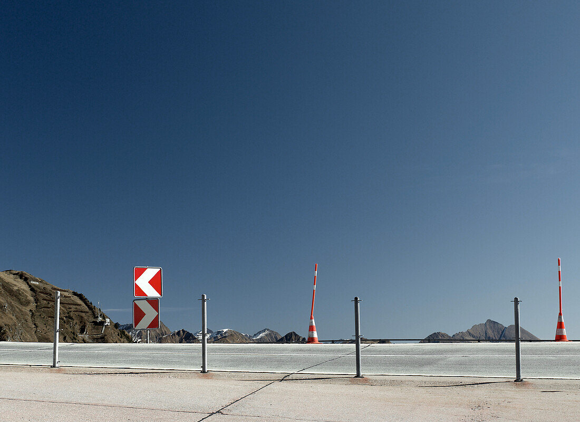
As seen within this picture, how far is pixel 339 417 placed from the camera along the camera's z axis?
5.87 metres

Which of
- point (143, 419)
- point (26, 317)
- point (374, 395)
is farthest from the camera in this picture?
point (26, 317)

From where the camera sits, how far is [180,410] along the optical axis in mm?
6270

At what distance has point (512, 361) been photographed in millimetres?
10602

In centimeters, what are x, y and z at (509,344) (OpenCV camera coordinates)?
(573, 349, 1384)

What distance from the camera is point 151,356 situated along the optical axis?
12984mm

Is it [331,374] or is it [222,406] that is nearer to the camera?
[222,406]

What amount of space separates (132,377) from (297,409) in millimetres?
4142

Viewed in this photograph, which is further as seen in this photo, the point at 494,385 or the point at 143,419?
the point at 494,385

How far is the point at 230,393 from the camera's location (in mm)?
7352

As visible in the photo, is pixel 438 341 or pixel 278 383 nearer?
pixel 278 383

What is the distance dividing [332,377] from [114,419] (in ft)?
13.4

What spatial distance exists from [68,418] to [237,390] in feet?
8.12

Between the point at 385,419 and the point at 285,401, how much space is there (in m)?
1.55

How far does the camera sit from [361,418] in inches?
229

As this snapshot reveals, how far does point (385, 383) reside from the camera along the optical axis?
827 centimetres

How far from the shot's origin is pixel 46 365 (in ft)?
38.2

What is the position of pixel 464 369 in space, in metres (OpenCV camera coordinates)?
(3.22, 2.93, 9.80)

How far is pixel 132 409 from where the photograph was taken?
6340 mm

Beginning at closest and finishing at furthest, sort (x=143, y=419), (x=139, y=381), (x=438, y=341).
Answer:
(x=143, y=419) → (x=139, y=381) → (x=438, y=341)

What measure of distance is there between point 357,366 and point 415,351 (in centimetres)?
466

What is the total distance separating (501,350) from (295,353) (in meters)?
4.84

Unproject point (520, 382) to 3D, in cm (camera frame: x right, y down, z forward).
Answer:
(350, 260, 805)
